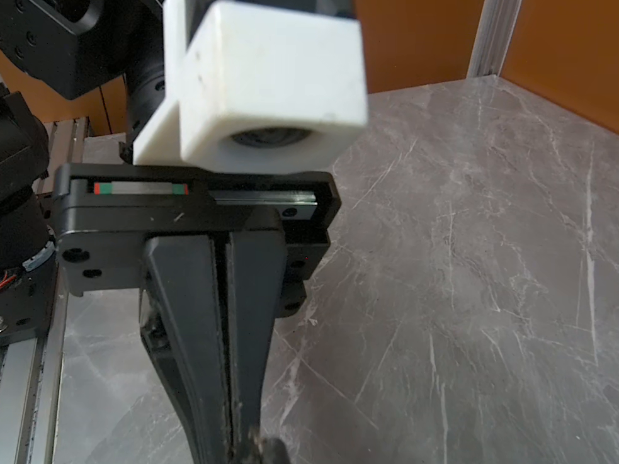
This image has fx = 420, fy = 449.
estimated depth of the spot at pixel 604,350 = 350 millimeters
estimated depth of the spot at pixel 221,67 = 69 millimeters
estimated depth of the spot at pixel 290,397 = 302 millimeters
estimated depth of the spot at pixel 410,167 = 544 millimeters
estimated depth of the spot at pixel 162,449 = 268 millimeters
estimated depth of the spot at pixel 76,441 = 266 millimeters
